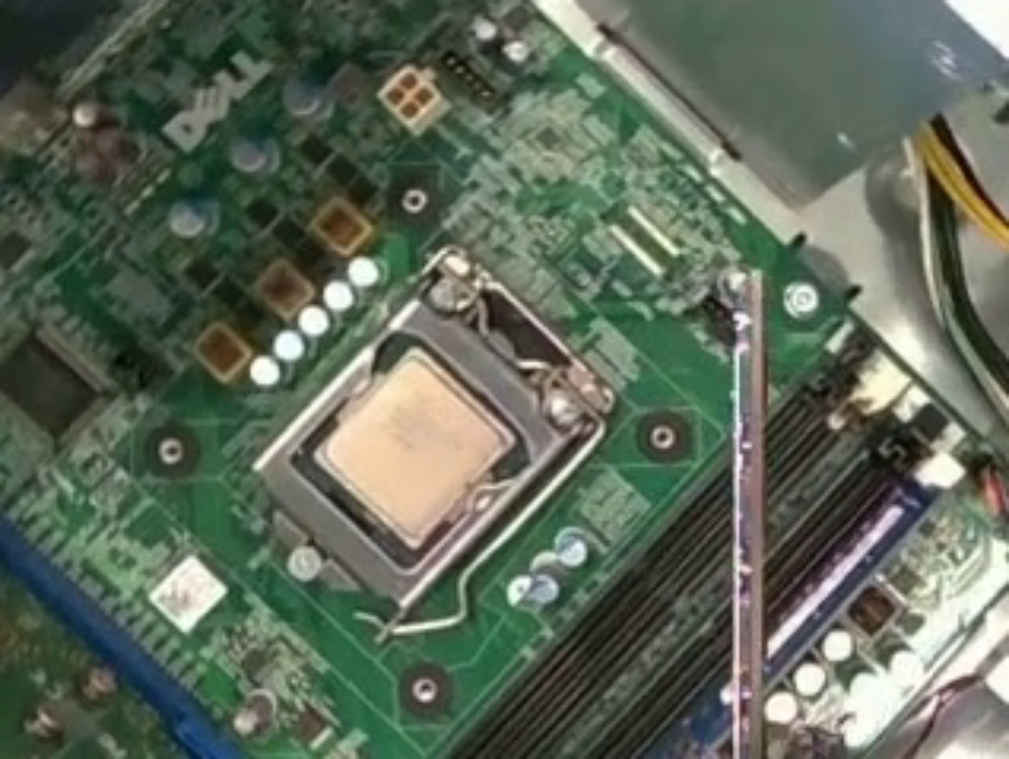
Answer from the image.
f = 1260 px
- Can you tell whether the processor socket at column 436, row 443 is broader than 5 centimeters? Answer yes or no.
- yes
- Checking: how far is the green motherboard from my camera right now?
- approximately 27.1 centimeters
